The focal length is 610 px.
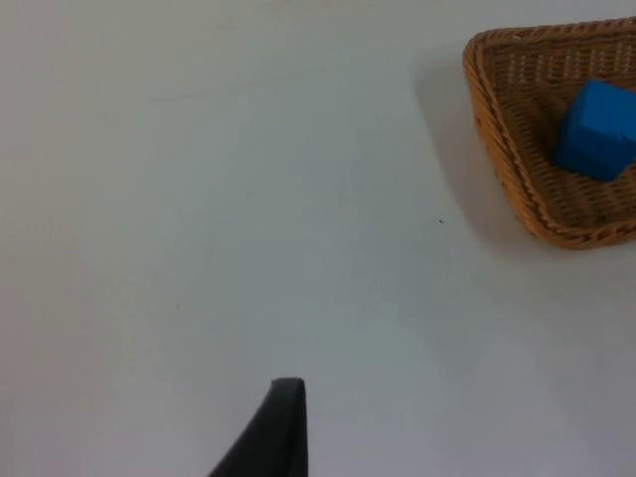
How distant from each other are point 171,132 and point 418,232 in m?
0.218

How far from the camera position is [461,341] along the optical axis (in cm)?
44.1

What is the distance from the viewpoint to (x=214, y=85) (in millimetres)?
530

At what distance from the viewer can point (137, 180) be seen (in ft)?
1.571

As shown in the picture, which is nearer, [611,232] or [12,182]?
[611,232]

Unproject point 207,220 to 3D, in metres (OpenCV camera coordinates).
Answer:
(-0.088, -0.022, 0.468)

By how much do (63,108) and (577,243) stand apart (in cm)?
41.2

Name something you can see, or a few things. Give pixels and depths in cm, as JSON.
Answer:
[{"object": "blue cube", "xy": [597, 130], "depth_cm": 45.5}]

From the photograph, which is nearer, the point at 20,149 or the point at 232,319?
the point at 232,319

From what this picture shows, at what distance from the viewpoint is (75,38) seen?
1.771ft

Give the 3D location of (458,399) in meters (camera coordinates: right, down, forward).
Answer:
(0.094, 0.104, 0.421)

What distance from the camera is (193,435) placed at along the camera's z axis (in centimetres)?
39.4

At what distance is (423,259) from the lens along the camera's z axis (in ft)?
1.539

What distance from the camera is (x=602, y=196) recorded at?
0.494 metres

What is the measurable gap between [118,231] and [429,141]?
0.265 meters

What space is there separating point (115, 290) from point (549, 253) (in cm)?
32.9

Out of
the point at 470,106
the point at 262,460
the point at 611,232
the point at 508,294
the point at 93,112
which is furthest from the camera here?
the point at 470,106

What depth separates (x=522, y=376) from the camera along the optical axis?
17.07 inches
